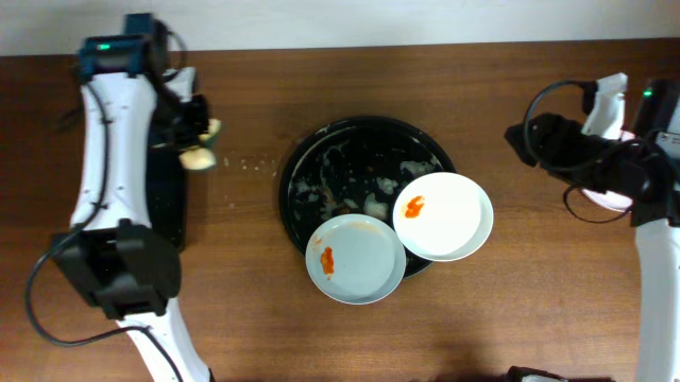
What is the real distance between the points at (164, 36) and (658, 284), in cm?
63.8
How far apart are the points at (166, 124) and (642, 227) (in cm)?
58.5
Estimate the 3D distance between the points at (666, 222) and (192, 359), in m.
0.57
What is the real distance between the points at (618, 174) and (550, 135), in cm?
9.3
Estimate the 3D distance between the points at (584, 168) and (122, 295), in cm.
53.9
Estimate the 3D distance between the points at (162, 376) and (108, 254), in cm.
18.8
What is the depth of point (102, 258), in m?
0.53
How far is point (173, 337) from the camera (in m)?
0.59
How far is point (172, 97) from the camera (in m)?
0.66
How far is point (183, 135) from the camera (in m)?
0.71
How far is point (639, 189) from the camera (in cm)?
44.5
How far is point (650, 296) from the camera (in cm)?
43.6
